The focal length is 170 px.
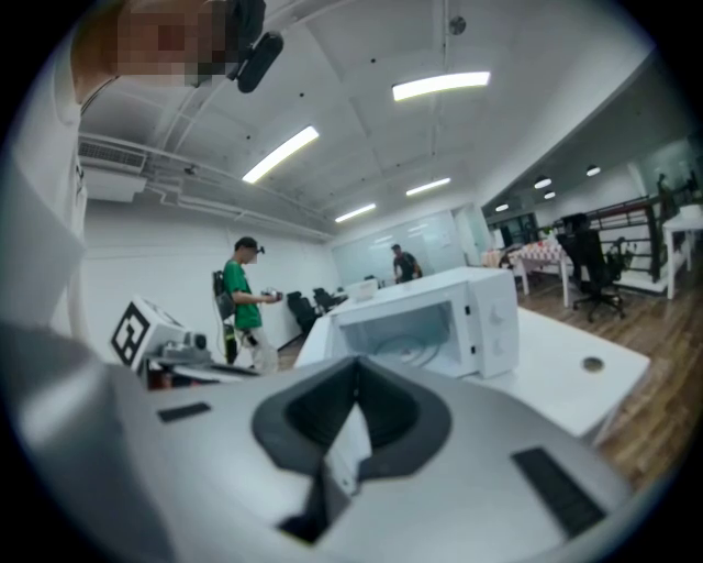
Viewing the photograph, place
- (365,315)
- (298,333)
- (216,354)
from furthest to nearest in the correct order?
(298,333) → (216,354) → (365,315)

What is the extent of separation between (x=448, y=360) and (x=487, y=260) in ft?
13.616

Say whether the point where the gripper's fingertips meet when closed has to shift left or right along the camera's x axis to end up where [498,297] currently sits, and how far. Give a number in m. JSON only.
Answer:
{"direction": "right", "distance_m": 0.306}

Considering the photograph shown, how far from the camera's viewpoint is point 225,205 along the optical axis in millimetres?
2195

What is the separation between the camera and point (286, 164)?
3040 mm

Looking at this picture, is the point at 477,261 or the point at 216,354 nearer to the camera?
the point at 216,354

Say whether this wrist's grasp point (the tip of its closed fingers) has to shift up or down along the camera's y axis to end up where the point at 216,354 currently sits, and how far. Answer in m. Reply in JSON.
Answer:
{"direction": "down", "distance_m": 1.202}

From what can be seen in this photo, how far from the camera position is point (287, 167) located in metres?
3.146

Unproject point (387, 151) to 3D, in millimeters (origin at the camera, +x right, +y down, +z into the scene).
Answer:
(766, -3088, 3465)

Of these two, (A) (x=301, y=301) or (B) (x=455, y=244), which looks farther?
(B) (x=455, y=244)

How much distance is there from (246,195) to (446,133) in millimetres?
4708

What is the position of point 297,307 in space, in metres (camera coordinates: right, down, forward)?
(-1.212, 0.633, 3.257)

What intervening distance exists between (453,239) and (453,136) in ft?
9.833

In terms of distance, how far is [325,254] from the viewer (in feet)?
19.290

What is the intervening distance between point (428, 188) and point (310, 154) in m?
3.956

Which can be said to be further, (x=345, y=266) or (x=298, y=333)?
(x=345, y=266)

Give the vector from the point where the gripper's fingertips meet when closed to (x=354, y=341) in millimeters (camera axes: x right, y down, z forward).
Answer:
(1, 175, 452)

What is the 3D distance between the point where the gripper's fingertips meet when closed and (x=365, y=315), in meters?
0.287

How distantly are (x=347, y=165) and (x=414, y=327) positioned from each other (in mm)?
4338

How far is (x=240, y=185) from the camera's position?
2.691 metres

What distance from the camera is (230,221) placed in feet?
9.267

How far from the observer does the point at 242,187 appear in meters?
2.787

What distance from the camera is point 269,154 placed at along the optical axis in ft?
5.364

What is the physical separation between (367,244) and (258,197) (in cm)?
364.1

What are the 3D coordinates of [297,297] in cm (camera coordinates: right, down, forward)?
(-127.8, 45.3, 345.0)

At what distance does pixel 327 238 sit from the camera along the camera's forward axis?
5.749 metres

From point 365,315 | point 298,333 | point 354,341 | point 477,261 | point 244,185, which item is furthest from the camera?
point 477,261
